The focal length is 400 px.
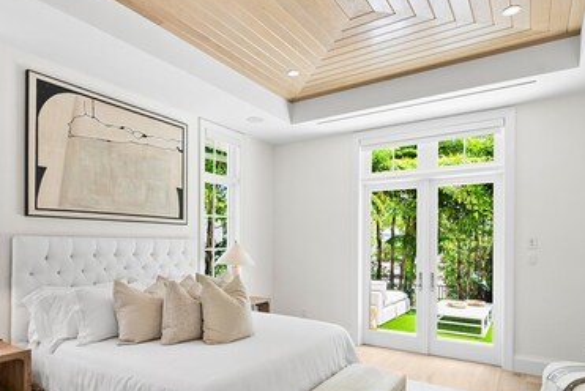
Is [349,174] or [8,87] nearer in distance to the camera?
[8,87]

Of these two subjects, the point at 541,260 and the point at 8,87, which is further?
the point at 541,260

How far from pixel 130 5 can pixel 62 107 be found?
965 mm

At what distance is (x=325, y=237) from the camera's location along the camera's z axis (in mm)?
5216

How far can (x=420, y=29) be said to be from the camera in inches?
129

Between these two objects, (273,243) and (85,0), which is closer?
(85,0)

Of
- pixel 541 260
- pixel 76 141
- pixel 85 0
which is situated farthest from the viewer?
pixel 541 260

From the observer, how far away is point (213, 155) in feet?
15.7

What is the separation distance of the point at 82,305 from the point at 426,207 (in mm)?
3728

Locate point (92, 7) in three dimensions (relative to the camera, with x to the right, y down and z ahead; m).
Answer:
(-1.29, -1.18, 2.60)

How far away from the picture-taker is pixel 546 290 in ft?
12.9

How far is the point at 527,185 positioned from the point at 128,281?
12.8ft

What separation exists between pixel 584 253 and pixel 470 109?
172 centimetres

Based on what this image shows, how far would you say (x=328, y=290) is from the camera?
511 centimetres

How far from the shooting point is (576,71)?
349cm

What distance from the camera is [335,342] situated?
2.70m

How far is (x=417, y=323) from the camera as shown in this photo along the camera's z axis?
4.61 metres

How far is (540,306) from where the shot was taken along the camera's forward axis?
3934mm

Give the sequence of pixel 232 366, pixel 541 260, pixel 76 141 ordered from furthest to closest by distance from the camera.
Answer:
pixel 541 260
pixel 76 141
pixel 232 366

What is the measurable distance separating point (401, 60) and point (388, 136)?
1.22 m

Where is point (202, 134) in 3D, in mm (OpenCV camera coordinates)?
(-1025, -651, 4490)

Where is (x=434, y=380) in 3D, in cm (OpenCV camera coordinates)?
(131, 174, 363)

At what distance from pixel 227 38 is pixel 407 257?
10.3 ft
